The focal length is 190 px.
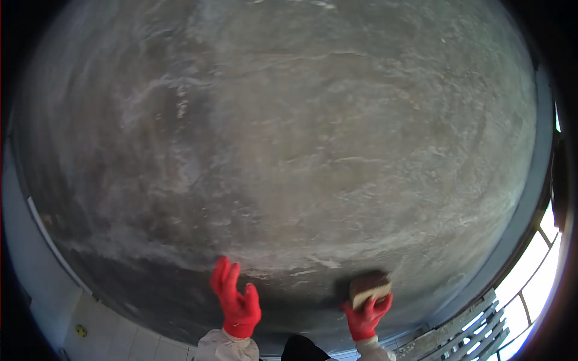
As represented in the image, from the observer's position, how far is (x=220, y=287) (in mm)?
267

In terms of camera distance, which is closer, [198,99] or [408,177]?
[198,99]

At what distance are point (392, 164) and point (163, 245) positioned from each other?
44.4 cm

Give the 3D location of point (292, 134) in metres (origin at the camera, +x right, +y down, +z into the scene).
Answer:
(0.010, -0.060, 0.211)

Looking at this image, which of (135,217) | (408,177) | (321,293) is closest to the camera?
(408,177)

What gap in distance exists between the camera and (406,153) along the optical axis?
22.1 centimetres

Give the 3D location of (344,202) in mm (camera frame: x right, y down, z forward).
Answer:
(88, 24, 261)

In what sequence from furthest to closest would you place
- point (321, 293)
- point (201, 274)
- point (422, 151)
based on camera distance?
point (321, 293) > point (201, 274) > point (422, 151)

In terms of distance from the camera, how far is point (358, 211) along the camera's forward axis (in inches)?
10.61

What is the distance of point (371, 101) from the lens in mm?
188

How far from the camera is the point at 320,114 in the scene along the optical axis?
7.83 inches

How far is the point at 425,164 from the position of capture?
0.749 ft

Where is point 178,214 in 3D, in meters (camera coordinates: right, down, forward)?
(-0.177, 0.047, 0.271)

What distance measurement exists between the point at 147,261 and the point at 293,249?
1.216 feet

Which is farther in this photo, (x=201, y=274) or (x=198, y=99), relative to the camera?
(x=201, y=274)

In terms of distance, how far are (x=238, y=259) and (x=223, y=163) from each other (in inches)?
7.51

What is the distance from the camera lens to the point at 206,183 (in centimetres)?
24.2

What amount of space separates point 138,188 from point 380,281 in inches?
19.88

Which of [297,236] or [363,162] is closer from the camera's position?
[363,162]

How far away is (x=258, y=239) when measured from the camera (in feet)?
0.977

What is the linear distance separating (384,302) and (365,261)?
0.541 feet

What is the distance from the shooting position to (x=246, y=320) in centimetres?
26.7

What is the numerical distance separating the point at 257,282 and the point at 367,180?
310mm
